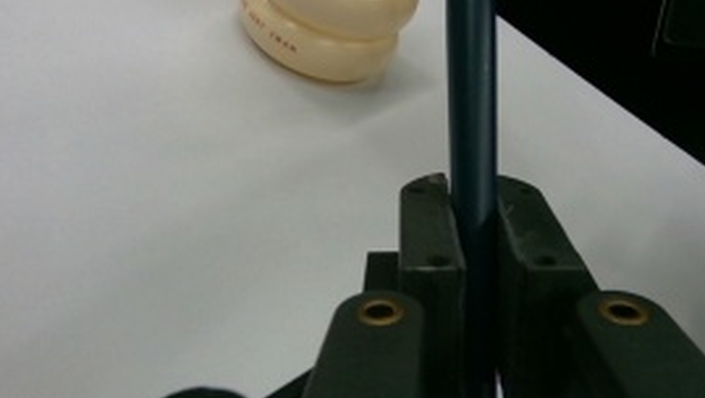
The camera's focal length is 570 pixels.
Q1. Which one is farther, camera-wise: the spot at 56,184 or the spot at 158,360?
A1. spot at 56,184

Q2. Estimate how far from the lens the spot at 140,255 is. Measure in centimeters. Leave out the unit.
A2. 23.5

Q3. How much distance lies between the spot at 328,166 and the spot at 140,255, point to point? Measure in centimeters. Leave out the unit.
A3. 10.8

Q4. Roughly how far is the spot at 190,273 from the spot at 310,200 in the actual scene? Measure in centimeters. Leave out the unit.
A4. 7.2

